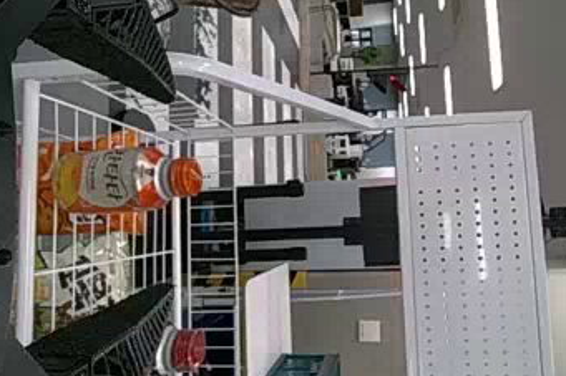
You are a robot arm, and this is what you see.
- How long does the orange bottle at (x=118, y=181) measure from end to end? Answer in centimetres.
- 13.5 cm
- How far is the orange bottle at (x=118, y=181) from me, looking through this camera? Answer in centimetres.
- 32.4 cm
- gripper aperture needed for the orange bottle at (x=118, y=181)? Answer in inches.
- 2.2 in
